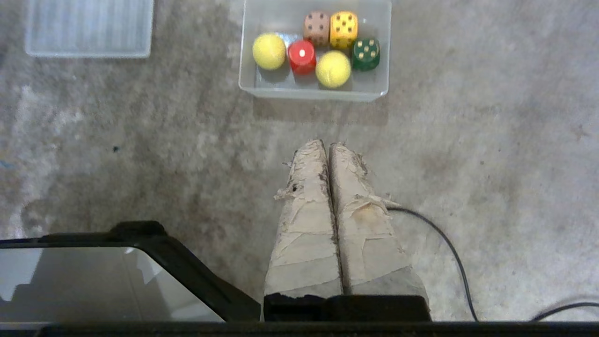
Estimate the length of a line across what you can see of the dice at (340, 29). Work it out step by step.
Real size ~ 5.2 cm
Opposite edges: (329, 29), (357, 31)
Size in pixels = sqrt((357 - 329)**2 + (31 - 29)**2) = 28 px
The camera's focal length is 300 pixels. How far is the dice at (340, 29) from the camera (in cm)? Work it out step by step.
Depth = focal length * real size / size in pixels = 300 * 5.2 / 28 = 55.7 cm
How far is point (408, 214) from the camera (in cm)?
58.7
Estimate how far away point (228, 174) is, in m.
0.611
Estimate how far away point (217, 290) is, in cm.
40.6
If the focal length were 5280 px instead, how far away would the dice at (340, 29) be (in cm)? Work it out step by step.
Depth = focal length * real size / size in pixels = 5280 * 5.2 / 28 = 980.6 cm
